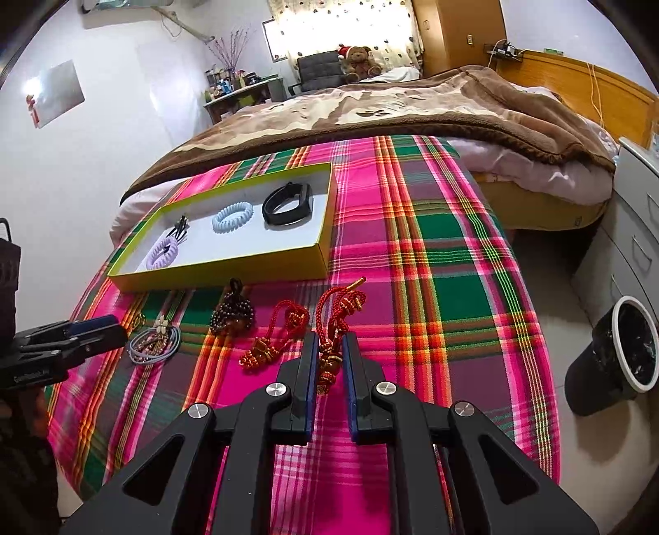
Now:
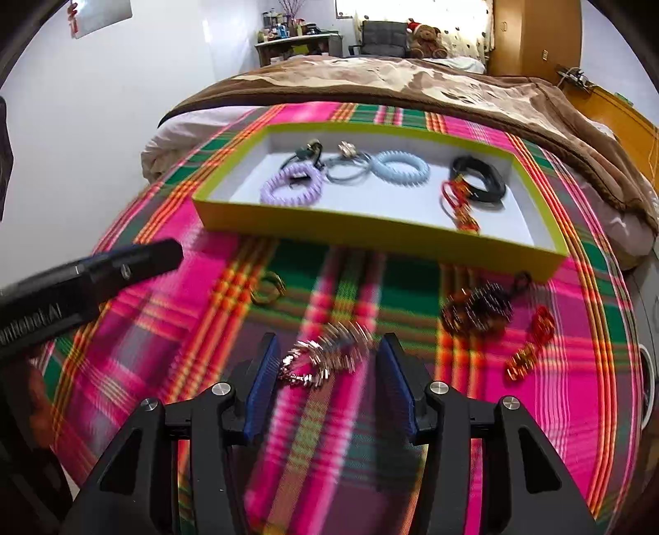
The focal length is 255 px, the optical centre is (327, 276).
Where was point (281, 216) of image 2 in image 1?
[139, 278]
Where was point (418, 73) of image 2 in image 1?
[343, 100]
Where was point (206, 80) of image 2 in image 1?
[164, 149]
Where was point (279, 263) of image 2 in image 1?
[146, 306]
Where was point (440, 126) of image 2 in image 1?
[301, 158]
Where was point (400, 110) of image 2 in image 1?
[274, 155]
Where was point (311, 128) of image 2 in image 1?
[184, 203]
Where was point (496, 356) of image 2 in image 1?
[241, 349]
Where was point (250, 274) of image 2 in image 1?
[134, 315]
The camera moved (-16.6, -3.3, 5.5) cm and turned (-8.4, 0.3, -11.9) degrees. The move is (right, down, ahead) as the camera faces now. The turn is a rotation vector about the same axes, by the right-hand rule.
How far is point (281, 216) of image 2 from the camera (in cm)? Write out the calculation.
Same point in image 1: (139, 278)
Lens distortion: too large to triangulate
Estimated depth: about 15.7 cm
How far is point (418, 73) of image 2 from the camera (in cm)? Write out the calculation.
Same point in image 1: (343, 100)
Lens distortion: too large to triangulate
Estimated depth: about 85.7 cm
